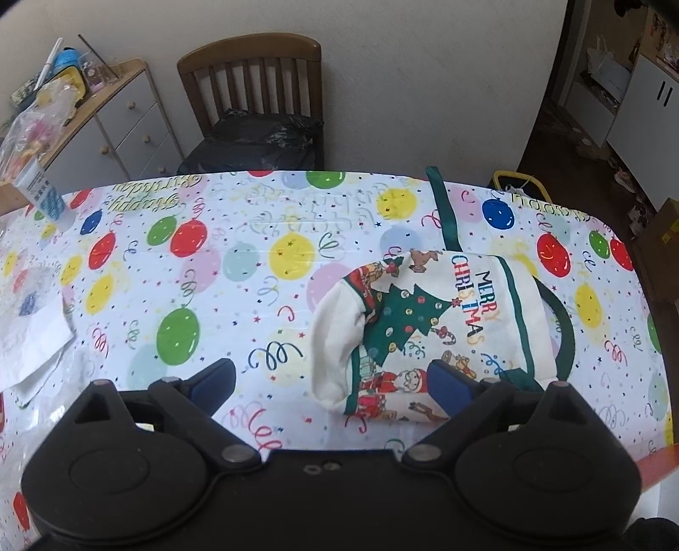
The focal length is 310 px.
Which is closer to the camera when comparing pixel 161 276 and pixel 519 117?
pixel 161 276

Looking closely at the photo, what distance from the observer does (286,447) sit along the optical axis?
198 mm

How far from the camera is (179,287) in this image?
0.268 meters

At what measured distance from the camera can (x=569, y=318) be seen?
0.208 m

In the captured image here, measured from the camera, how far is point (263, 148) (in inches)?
29.94

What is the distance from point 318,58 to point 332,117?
0.275m

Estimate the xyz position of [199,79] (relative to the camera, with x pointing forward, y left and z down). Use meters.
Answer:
(0.755, 0.412, -0.651)

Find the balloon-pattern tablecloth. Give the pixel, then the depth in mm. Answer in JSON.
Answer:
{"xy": [238, 271], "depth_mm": 272}

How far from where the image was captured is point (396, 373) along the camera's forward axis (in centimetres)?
21.0

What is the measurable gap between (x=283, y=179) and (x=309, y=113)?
63.5 cm

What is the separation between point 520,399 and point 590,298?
0.257 m

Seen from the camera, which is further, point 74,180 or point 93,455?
point 74,180

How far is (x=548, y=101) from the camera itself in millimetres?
1879

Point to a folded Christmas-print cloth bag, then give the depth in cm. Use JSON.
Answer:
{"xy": [429, 334], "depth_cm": 21.5}

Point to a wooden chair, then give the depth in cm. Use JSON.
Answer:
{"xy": [249, 44], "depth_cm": 65.2}

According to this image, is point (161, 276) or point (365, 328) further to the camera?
point (161, 276)

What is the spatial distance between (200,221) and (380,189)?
0.191 m

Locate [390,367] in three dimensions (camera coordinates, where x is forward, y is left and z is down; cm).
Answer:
(21.6, -4.0, 5.5)

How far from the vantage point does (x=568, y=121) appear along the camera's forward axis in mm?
1721

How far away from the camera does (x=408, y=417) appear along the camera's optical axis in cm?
17.5
